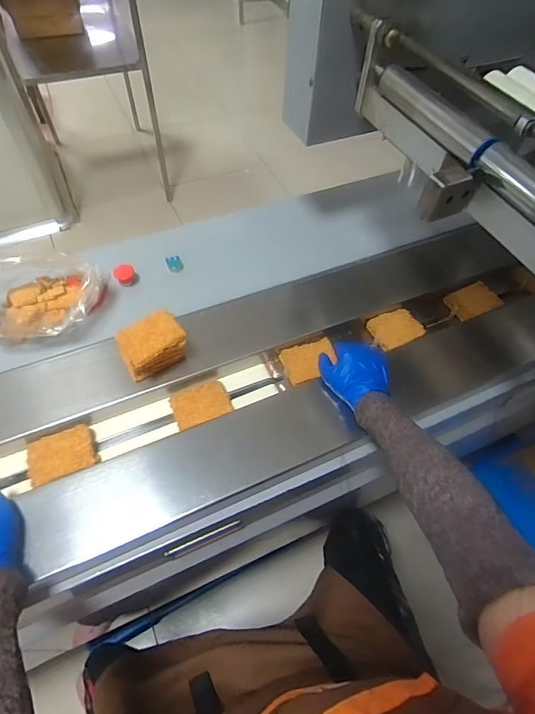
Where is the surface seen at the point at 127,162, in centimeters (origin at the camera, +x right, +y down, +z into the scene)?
(-78.9, -109.7, 235.8)

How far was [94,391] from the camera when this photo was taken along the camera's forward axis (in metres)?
0.678

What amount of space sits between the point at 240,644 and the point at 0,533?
42.2cm

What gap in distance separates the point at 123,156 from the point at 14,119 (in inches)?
31.67

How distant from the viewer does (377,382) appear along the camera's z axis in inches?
24.73

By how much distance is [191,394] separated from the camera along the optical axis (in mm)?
679

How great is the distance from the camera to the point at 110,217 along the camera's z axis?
2133 millimetres

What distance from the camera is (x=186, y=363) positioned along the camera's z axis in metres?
0.722

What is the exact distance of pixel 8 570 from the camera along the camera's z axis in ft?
1.554

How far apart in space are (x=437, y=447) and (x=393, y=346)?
29.2 cm

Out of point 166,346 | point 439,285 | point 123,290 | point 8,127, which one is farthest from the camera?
point 8,127

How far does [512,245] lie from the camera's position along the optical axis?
488 millimetres

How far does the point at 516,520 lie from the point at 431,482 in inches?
48.47

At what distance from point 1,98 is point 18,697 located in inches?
76.40

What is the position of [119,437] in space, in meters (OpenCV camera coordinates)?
(-0.230, 0.125, 0.650)

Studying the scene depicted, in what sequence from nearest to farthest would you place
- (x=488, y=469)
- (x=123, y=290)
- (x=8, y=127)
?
(x=123, y=290) < (x=488, y=469) < (x=8, y=127)

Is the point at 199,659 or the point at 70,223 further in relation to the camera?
the point at 70,223

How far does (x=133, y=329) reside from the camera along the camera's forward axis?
2.092 ft

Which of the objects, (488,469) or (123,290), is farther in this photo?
(488,469)

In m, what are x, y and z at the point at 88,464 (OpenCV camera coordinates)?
(-0.261, 0.156, 0.608)

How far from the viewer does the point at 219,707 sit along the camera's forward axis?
59.8cm

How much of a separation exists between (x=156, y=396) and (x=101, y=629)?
77.8cm

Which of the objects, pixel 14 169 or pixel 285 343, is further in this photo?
pixel 14 169
